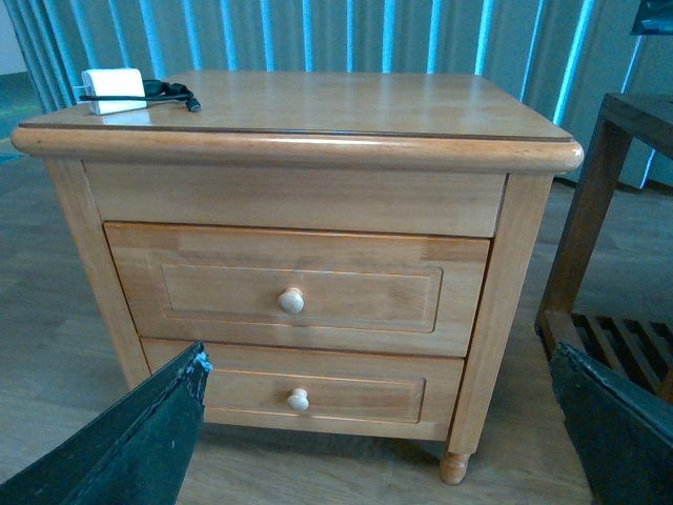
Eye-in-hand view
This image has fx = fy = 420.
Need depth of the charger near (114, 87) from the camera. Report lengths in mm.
382
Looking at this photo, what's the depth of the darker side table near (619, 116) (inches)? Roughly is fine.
23
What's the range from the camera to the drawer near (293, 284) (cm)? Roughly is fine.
42
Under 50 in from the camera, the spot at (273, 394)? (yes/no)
yes
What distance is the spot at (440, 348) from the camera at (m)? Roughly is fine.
0.45
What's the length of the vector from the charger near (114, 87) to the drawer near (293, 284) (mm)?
248
